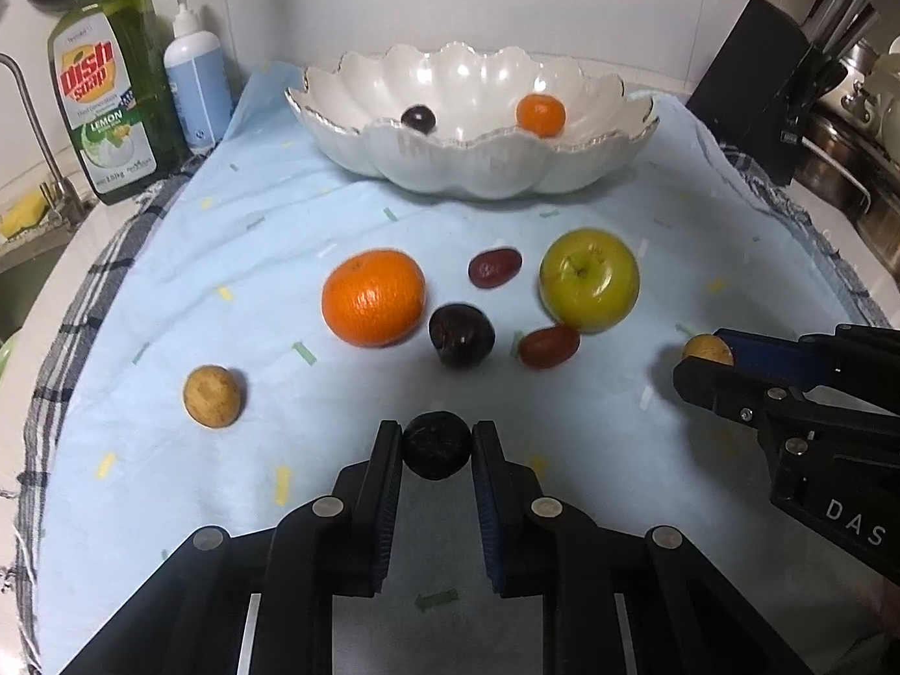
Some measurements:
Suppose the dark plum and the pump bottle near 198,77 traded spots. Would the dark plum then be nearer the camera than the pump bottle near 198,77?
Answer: no
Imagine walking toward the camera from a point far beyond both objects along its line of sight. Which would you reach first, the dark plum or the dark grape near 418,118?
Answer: the dark grape
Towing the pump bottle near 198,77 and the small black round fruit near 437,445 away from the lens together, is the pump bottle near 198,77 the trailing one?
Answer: no
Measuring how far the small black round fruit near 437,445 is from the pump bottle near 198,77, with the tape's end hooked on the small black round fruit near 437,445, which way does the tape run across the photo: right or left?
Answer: left
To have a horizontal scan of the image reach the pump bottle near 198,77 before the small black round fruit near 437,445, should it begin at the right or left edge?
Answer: left
